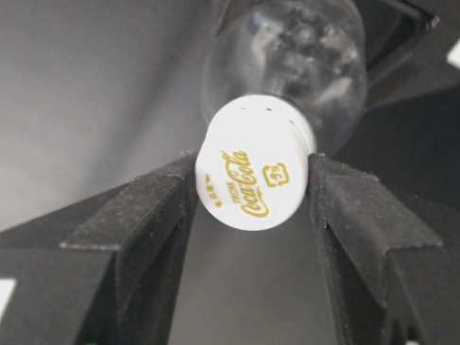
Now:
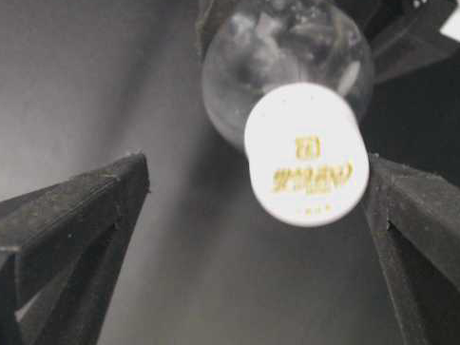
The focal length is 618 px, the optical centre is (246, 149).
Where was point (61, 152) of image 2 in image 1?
[90, 135]
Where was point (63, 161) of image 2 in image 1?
[91, 143]
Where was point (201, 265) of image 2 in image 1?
[211, 261]
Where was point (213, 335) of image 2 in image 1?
[216, 330]
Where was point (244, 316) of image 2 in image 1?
[248, 317]
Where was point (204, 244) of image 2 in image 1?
[216, 241]
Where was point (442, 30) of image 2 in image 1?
[448, 57]
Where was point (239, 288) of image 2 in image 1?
[246, 289]
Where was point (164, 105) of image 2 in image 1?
[189, 101]
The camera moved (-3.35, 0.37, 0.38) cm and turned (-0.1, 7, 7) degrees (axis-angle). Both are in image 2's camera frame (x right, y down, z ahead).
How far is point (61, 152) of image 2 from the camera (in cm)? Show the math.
Same point in image 1: (90, 135)
Lens distortion: small
Corrected for the turn = (90, 135) rotated by (0.1, -7, -7) degrees = (6, 158)
Parallax in x = 6 - 61 = -55 px
Pixels from centre = 6 - 246 = -240 px
Depth = (focal length * move right - pixels from centre * move ahead) / parallax = (618 * (-3.35) - (-240) * 0.38) / (-55) = (-2070.3 - (-91.2)) / (-55) = -1979.1 / (-55) = 36.0 cm
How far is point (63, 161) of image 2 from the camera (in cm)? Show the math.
Same point in image 1: (91, 143)
Lens distortion: small
Corrected for the turn = (91, 143) rotated by (0.1, -7, -7) degrees = (8, 166)
Parallax in x = 8 - 63 = -55 px
Pixels from centre = 8 - 246 = -238 px
Depth = (focal length * move right - pixels from centre * move ahead) / parallax = (618 * (-3.35) - (-238) * 0.38) / (-55) = (-2070.3 - (-90.44)) / (-55) = -1979.86 / (-55) = 36.0 cm
